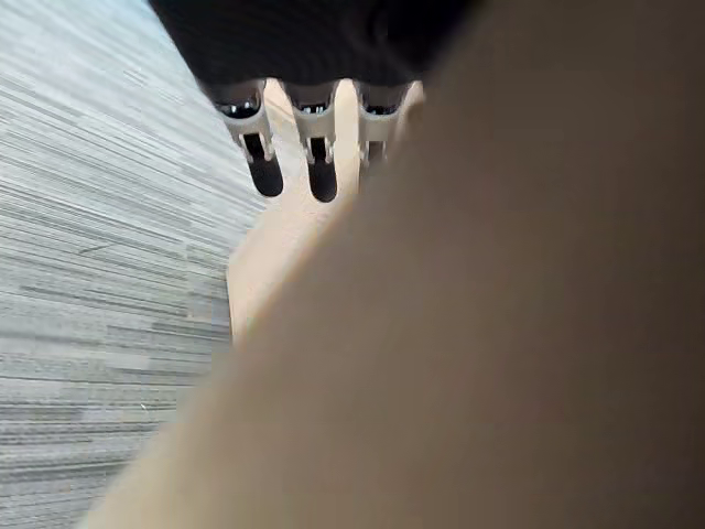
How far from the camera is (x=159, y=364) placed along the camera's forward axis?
2.382ft

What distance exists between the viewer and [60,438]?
0.539 m

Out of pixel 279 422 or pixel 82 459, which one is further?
pixel 82 459

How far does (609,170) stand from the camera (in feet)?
0.154

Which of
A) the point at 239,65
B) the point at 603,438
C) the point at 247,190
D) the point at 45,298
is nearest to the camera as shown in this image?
the point at 603,438

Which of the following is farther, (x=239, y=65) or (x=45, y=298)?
(x=45, y=298)

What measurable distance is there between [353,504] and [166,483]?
52mm

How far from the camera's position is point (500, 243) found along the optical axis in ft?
0.175

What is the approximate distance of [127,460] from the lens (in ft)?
1.906

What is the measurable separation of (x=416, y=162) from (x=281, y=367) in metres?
0.051

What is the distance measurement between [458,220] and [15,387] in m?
0.781

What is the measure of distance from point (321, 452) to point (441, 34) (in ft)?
0.263

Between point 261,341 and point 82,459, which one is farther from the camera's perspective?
point 82,459

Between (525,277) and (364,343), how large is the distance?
30 mm

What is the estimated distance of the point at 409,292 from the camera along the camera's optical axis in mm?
60

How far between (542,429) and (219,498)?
0.209ft

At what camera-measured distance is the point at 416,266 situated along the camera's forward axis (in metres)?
0.060

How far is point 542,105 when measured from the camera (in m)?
0.052

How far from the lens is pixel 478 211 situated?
5.6cm

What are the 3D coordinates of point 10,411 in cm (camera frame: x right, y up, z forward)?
(-55.3, -21.6, 51.6)

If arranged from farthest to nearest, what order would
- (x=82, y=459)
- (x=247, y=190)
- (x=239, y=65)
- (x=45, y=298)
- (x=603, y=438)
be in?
1. (x=247, y=190)
2. (x=45, y=298)
3. (x=82, y=459)
4. (x=239, y=65)
5. (x=603, y=438)

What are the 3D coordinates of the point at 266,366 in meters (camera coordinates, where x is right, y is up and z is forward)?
(-0.022, -0.021, 0.076)

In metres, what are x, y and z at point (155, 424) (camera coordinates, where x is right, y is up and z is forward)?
(-0.398, -0.291, 0.647)
